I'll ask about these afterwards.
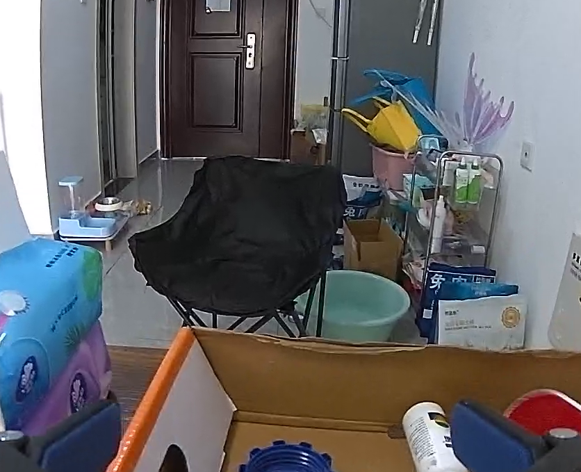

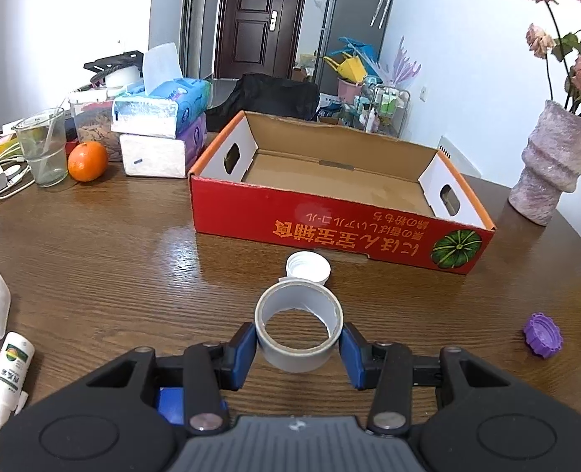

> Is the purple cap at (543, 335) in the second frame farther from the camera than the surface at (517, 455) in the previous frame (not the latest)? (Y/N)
Y
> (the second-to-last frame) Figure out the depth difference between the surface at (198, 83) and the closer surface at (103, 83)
3.7 feet
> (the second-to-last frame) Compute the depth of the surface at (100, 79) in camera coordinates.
10.3 feet
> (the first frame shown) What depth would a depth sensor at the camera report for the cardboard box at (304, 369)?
1.0 feet
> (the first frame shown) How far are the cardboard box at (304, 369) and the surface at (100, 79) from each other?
10.8 feet
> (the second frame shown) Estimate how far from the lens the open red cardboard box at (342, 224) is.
1.0 feet
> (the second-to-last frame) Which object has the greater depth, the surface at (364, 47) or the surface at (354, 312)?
the surface at (364, 47)
